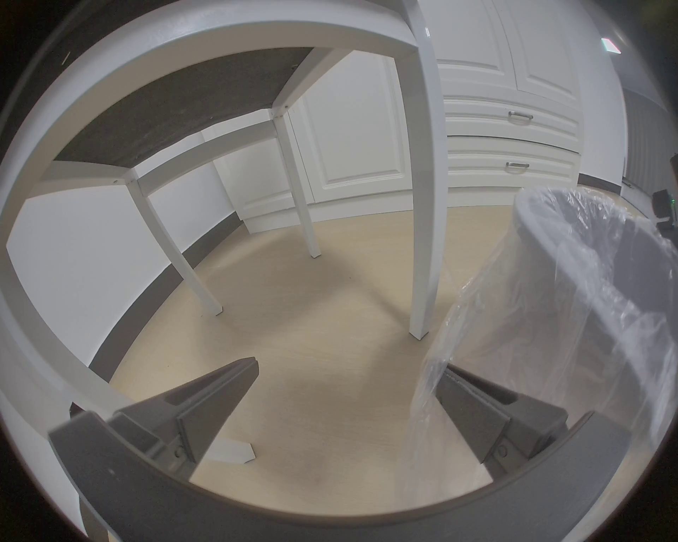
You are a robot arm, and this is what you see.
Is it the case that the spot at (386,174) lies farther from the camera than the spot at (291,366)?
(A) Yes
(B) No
A
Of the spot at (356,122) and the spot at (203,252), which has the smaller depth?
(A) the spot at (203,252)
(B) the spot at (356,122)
B
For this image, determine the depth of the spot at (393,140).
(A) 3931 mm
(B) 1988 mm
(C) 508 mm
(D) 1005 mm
C
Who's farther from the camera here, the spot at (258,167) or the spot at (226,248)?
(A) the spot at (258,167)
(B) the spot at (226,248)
B
